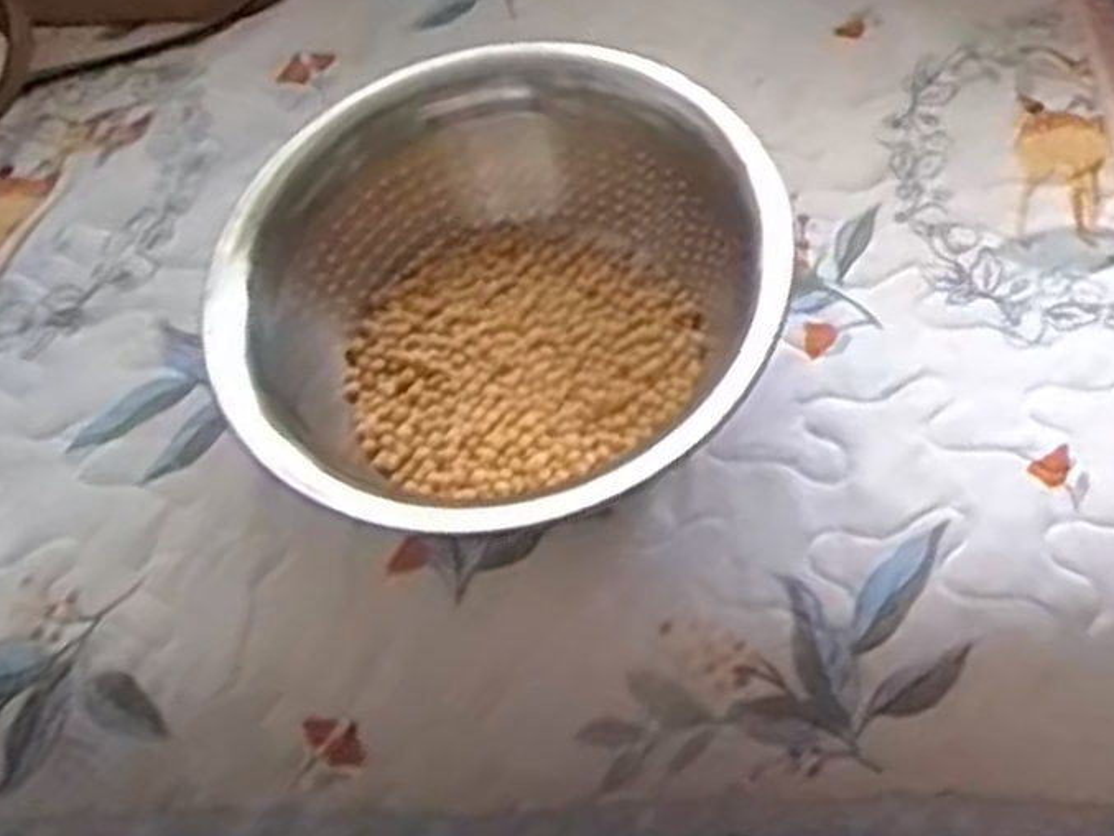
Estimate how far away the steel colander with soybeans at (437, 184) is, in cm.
60.0
